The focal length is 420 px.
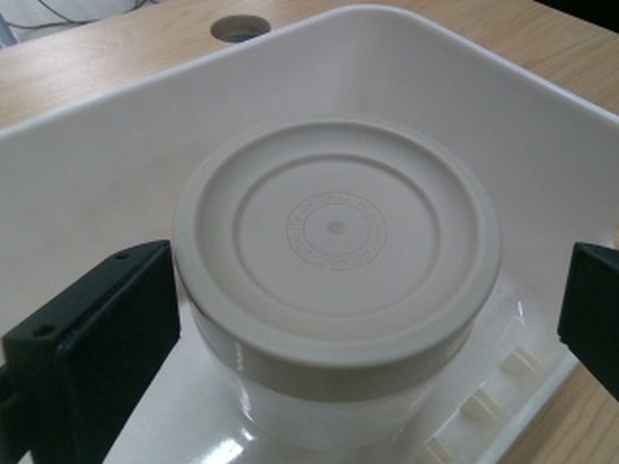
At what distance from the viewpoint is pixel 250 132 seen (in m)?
0.119

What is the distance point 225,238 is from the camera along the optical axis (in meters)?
0.100

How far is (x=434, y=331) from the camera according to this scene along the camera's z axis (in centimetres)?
8.3

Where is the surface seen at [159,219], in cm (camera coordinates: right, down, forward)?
(-5.8, -0.5, 16.6)

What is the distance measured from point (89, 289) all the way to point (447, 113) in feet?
0.486

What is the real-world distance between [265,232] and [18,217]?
0.279ft

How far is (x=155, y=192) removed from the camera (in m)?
0.159

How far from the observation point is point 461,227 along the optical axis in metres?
0.101

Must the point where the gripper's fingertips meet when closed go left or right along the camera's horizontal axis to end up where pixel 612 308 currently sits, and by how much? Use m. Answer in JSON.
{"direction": "right", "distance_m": 0.041}

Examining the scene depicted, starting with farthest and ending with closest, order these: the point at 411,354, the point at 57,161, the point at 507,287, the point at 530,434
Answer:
the point at 507,287, the point at 530,434, the point at 57,161, the point at 411,354

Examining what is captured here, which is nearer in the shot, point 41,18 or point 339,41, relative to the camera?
point 339,41

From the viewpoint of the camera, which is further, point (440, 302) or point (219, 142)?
point (219, 142)

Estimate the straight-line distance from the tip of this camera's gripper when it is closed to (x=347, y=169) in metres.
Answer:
0.026

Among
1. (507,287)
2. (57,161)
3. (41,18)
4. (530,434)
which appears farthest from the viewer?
(41,18)

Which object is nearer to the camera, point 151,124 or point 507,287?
point 151,124

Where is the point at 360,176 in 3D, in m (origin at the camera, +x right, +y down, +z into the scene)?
(0.014, -0.015, 0.115)

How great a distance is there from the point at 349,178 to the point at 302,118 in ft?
0.079

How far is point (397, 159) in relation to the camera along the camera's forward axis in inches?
4.59

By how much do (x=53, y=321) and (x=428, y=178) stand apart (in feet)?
0.292

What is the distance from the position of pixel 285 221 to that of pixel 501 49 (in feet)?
1.039

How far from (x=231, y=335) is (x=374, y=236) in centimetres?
4.1

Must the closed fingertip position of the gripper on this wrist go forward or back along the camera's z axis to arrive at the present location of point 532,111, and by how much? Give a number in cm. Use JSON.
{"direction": "forward", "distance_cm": 3.1}

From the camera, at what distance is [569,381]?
165mm

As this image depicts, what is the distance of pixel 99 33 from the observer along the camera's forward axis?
0.334 m

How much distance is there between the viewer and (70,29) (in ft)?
1.106

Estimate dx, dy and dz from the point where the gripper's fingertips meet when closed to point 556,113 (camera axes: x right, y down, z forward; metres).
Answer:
(0.068, -0.048, 0.024)

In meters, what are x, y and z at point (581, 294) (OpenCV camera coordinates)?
(0.056, 0.013, 0.083)
